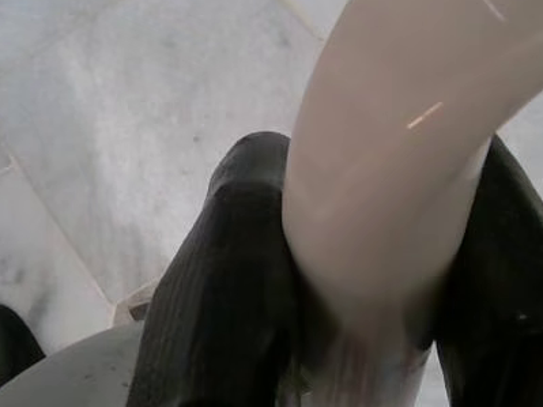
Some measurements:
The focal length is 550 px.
Depth reading at the surface at (x=215, y=82)? Reply in plain English.
The surface at (x=215, y=82) sits about 67.1 cm away.
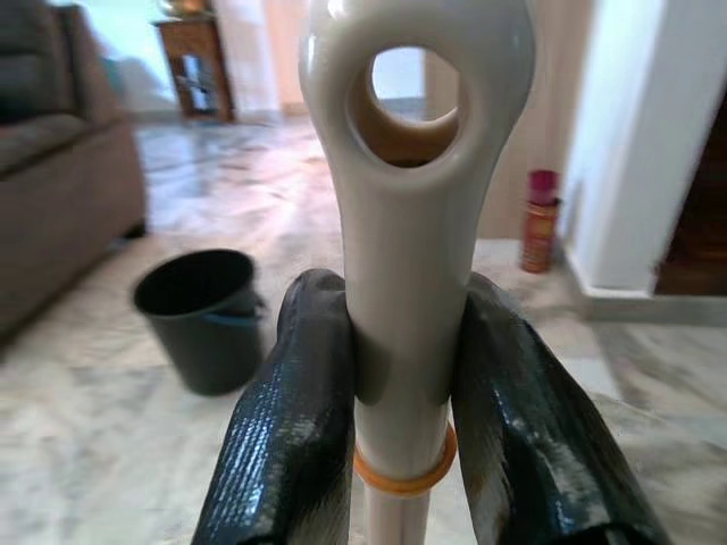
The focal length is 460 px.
Depth reading at the handle at (x=409, y=261)? Reply in plain English.
The handle at (x=409, y=261) sits about 6.8 cm away.
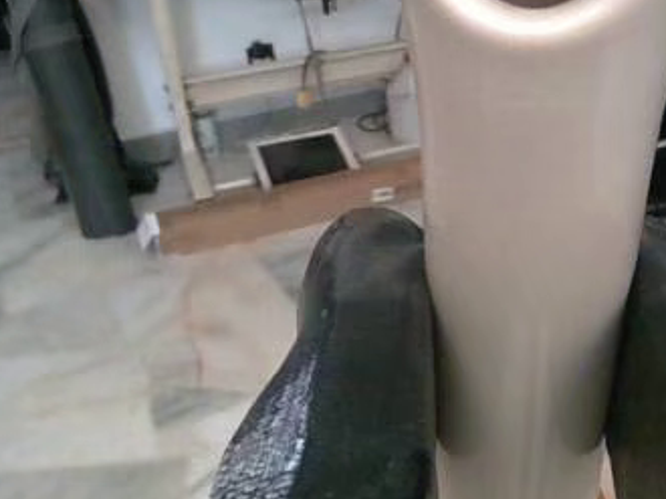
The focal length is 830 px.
Depth reading at the close broom handle at (x=541, y=132)? Reply in plain English.
The close broom handle at (x=541, y=132) sits about 6.4 cm away.
